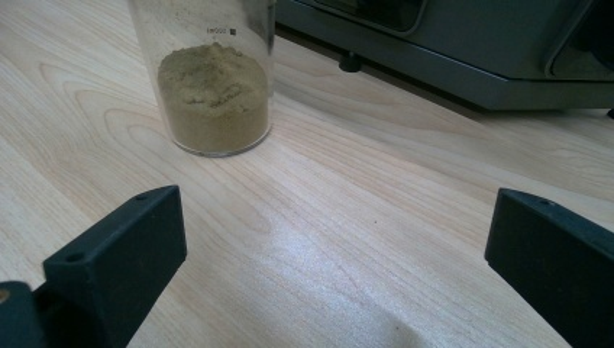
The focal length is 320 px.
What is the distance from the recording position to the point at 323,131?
0.497 ft

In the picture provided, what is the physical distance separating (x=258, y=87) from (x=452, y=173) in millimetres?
91

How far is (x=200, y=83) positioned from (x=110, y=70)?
10.0 centimetres

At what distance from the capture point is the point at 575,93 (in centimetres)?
15.8

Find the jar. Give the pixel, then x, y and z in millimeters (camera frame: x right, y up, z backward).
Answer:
(210, 77), at (-34, 34, -111)

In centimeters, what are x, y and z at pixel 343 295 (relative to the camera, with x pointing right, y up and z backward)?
(1.2, -3.8, -9.9)

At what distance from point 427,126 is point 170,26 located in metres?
0.123

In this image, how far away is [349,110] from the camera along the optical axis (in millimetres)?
163

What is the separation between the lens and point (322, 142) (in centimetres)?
14.6

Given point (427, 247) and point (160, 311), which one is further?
point (427, 247)

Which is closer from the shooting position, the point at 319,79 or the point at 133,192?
the point at 133,192

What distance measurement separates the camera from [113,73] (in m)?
0.174

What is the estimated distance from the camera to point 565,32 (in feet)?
0.423

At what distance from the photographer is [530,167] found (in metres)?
0.145

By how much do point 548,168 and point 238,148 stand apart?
14.2cm

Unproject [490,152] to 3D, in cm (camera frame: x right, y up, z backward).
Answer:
(8.8, 1.0, -15.0)

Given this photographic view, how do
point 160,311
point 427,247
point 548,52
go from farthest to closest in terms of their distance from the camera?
point 548,52 > point 427,247 > point 160,311

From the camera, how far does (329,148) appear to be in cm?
14.3
